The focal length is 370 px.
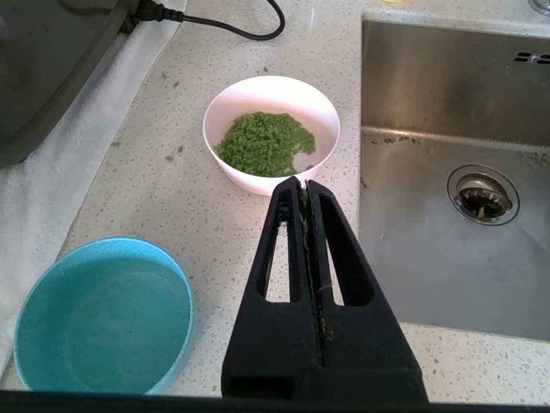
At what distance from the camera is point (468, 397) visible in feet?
0.839

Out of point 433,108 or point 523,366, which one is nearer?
point 523,366

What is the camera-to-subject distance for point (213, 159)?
13.38 inches

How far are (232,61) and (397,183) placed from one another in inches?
10.42

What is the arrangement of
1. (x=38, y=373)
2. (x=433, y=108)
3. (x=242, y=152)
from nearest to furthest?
(x=38, y=373) → (x=242, y=152) → (x=433, y=108)

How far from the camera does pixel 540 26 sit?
40.9 cm

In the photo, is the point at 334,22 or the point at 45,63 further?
the point at 334,22

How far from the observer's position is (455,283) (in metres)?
0.429

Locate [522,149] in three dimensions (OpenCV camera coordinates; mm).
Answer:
(349, -80, 524)

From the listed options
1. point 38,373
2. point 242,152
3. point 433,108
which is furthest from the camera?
point 433,108

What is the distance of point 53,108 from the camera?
25.6cm

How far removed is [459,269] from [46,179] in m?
0.445

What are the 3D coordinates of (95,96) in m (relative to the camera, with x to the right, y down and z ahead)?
(-0.178, -0.110, 0.364)

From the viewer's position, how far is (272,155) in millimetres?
332

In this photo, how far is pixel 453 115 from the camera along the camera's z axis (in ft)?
1.659

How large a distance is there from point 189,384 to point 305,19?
39.4cm

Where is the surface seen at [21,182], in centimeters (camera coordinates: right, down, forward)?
(-21.9, -2.0, 31.3)

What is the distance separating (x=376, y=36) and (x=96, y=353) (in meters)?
0.432

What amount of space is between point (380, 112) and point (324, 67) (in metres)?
0.160

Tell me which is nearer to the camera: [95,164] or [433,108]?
[95,164]

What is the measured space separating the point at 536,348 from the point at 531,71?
1.105 ft

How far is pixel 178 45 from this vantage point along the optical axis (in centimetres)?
41.0

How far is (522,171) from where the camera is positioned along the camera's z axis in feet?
1.666
